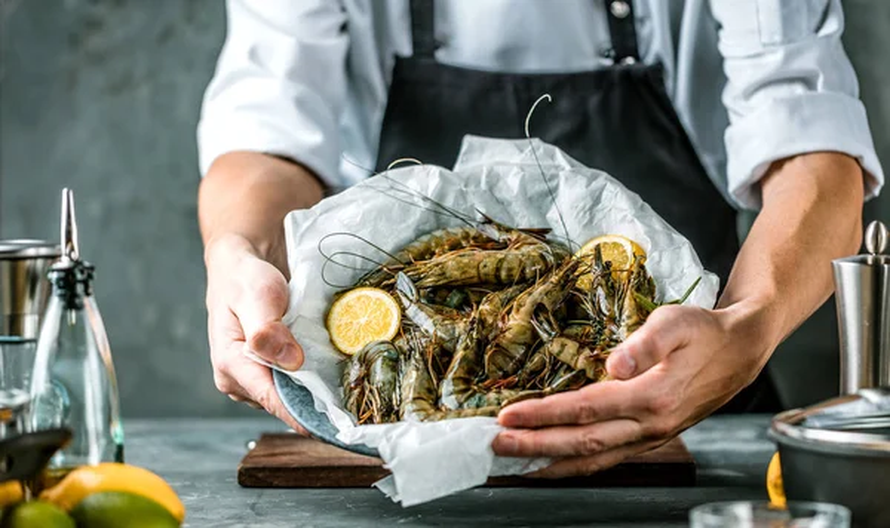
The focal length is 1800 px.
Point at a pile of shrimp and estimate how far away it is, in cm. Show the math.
Pixel: (488, 318)
Edge pixels: (346, 362), (696, 282)
Span in the image = sqrt((696 - 346)^2 + (362 - 282)^2) = 359 px
True span: about 29.7 cm
Depth = focal length * true span / span in the image = 1800 * 29.7 / 359 = 148.9 cm
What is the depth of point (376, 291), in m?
1.517
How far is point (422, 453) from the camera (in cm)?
130.1
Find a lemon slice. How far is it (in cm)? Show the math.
Pixel: (362, 319)
Edge pixels: (328, 332), (398, 304)
Span in the image = sqrt((398 - 328)^2 + (332 - 304)^2) = 75 px
True span: about 6.3 cm
Depth = focal length * true span / span in the image = 1800 * 6.3 / 75 = 151.2 cm
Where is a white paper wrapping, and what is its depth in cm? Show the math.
Pixel: (404, 223)
Edge pixels: (315, 398), (602, 172)
Span in the image = sqrt((602 - 315)^2 + (398 - 172)^2) = 365 px
True span: about 32.1 cm
Depth = focal length * true span / span in the image = 1800 * 32.1 / 365 = 158.3 cm
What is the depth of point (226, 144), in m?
1.816
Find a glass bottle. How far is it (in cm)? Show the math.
Pixel: (74, 365)
Edge pixels: (66, 190), (83, 463)
Span in the image = sqrt((83 - 66)^2 + (463 - 190)^2) = 274 px
True span: about 19.2 cm
Depth = focal length * true span / span in the image = 1800 * 19.2 / 274 = 126.1 cm
